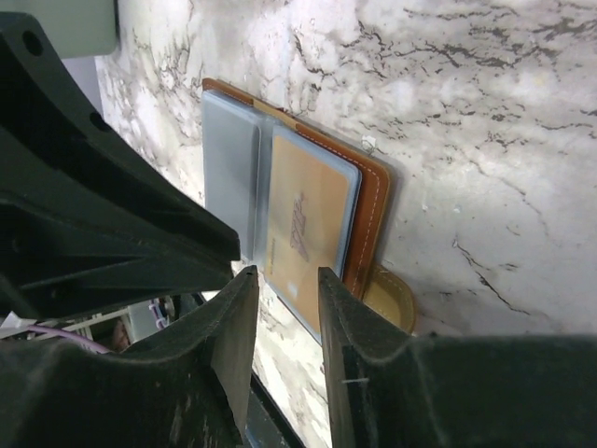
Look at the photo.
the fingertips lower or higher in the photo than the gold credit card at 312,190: lower
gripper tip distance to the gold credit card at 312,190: 37 mm
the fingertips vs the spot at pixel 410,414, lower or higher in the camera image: higher
